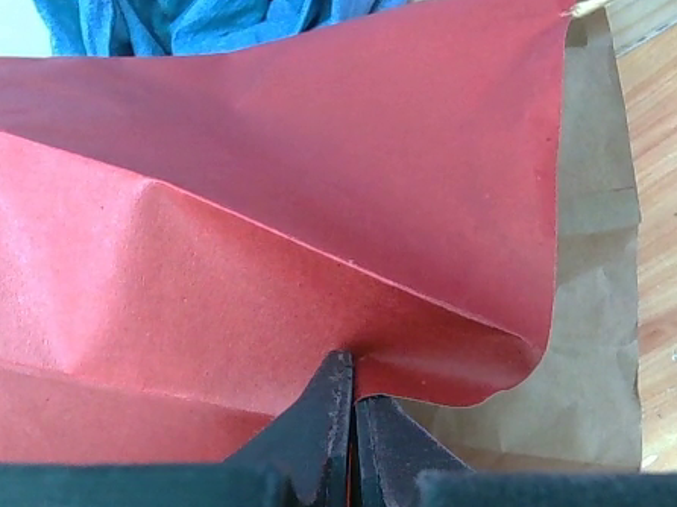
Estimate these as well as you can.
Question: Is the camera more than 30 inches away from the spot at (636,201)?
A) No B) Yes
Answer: A) No

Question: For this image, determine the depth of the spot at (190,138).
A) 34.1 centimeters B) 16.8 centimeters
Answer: B) 16.8 centimeters

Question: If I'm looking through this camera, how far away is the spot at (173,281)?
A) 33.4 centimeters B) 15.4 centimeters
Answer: B) 15.4 centimeters

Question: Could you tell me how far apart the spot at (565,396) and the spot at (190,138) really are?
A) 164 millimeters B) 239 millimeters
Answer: B) 239 millimeters

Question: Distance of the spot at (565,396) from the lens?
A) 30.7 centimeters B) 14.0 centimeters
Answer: A) 30.7 centimeters

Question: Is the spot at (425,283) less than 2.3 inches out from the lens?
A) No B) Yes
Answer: A) No

